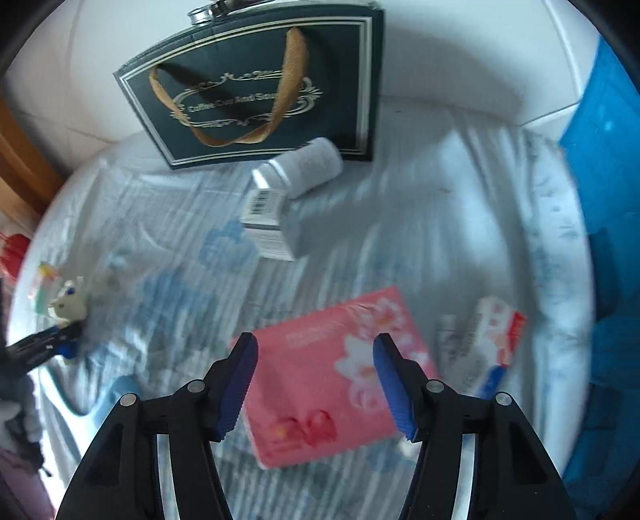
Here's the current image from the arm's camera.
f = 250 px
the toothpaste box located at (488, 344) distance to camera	130 mm
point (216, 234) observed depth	214 mm
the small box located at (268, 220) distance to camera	157 mm
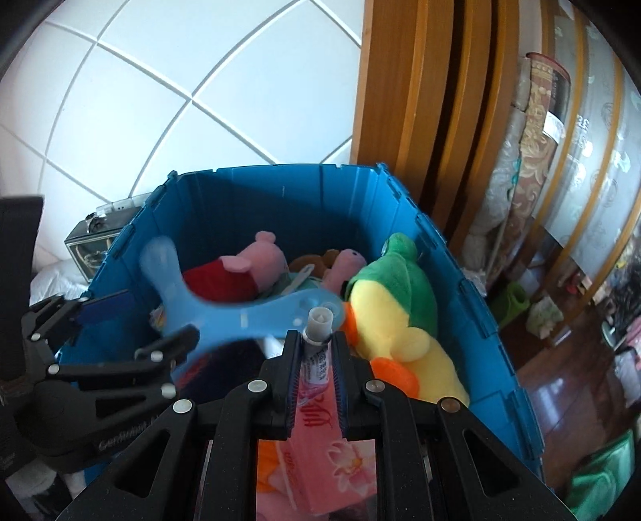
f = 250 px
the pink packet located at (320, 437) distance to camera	133 mm
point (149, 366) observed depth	96 mm
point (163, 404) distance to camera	85 mm
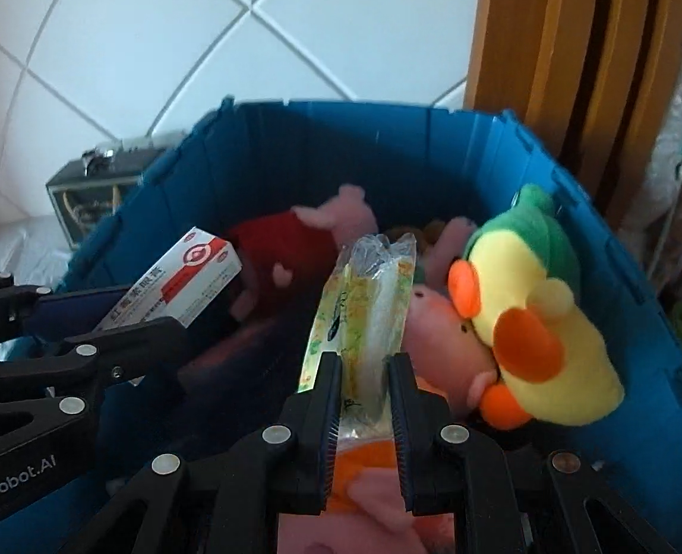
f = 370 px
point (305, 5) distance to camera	488 mm
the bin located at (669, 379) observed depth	130 mm
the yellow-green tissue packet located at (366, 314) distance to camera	136 mm
